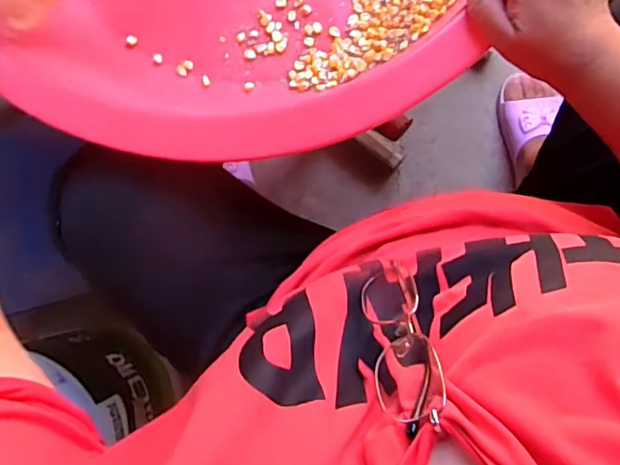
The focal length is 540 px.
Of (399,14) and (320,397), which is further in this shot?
(399,14)

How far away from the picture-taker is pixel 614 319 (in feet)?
0.800

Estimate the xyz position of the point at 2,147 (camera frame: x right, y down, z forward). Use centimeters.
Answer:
(-46.4, -12.9, 85.2)

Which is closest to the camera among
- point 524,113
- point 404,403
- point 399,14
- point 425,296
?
point 404,403

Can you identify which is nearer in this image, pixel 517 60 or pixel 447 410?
pixel 447 410

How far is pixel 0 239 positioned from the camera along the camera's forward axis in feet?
2.878

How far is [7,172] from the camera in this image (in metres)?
0.865

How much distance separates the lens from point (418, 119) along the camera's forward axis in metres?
0.868

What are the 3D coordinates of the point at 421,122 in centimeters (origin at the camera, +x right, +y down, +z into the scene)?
(18.0, -17.7, 86.8)

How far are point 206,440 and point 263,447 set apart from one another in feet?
0.094

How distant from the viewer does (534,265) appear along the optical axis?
0.296 meters

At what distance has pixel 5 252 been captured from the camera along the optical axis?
88.2cm

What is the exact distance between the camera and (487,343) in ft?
0.886

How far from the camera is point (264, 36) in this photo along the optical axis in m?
0.555

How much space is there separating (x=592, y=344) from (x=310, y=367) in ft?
0.495

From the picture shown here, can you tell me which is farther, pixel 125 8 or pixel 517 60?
pixel 125 8

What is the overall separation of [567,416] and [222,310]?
29.4 centimetres

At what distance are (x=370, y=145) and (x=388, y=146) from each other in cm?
3.3

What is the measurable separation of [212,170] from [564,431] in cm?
34.2

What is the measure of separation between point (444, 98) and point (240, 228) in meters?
0.507

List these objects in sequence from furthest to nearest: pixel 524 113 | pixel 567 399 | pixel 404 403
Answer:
1. pixel 524 113
2. pixel 404 403
3. pixel 567 399

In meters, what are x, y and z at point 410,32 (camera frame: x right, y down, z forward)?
(0.096, -0.192, 0.516)

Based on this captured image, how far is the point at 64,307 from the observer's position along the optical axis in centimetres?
96.7
